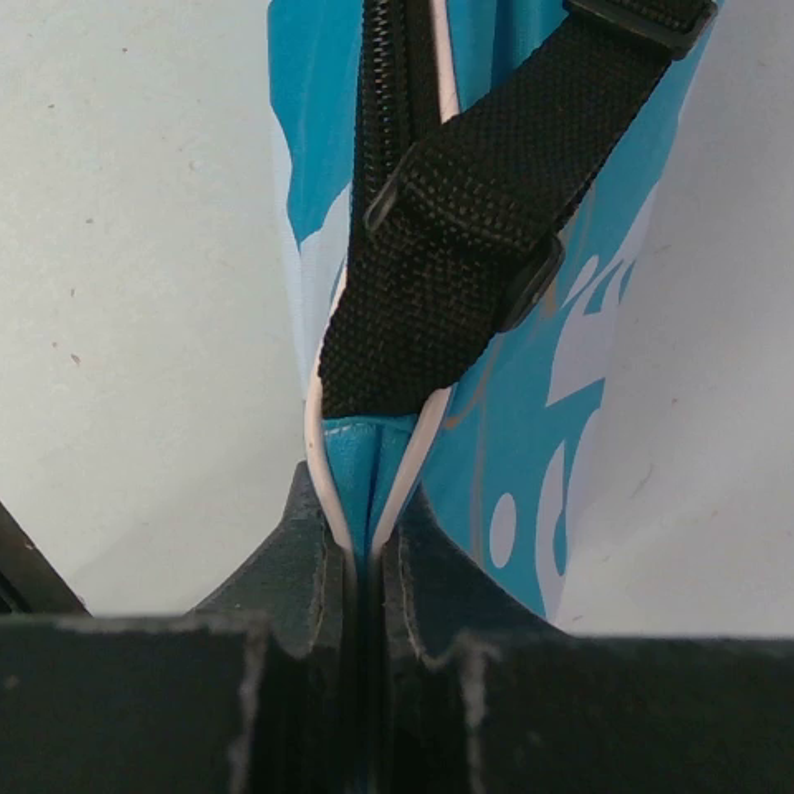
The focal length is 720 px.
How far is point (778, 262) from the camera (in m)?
0.326
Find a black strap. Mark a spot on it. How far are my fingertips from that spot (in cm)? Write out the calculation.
Where the fingertips would meet: at (365, 478), depth ≈ 14.9 cm
Black strap: at (457, 257), depth ≈ 10.4 cm
Forward = object depth - fingertip depth = 10.4 - 14.9 = -4.5 cm
Right of the fingertips ≈ 1.4 cm
Down from the fingertips ≈ -3.7 cm
Straight-line distance = √(forward² + right² + down²) = √((-4.5)² + 1.4² + (-3.7)²) = 6.0 cm
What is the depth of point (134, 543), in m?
0.290
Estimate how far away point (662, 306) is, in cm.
31.8
